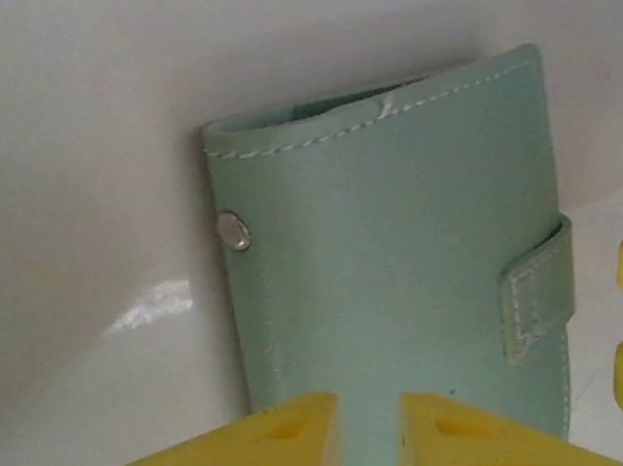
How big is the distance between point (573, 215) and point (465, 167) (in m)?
0.089

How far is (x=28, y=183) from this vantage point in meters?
0.092

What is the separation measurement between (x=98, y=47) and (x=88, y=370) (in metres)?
0.048

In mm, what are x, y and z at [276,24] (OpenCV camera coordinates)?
(-6, -35, 111)

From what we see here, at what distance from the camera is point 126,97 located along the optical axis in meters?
0.098

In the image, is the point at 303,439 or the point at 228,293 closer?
the point at 303,439

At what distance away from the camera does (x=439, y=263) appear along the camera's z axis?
12.1cm

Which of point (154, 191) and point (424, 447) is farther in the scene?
point (154, 191)

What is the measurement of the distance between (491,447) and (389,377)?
48mm

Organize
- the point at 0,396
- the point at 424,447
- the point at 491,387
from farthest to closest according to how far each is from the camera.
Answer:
the point at 491,387 → the point at 0,396 → the point at 424,447

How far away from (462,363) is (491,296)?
14mm

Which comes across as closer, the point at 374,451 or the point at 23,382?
the point at 23,382

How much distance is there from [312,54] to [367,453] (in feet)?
0.235

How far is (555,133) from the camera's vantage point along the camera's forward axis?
175 mm

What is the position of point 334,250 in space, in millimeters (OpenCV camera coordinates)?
(4, 3, 106)

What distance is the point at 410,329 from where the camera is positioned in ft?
0.397

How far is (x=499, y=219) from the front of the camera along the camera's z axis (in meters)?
0.129

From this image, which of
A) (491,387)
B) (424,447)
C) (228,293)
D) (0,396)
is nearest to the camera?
(424,447)

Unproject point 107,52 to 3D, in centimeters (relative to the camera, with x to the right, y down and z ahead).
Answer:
(-2.8, -2.5, 9.4)

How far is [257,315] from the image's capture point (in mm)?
112

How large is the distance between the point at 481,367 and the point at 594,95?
0.306 ft

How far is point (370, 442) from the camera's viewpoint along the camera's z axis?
0.406ft

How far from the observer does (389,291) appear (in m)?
0.115
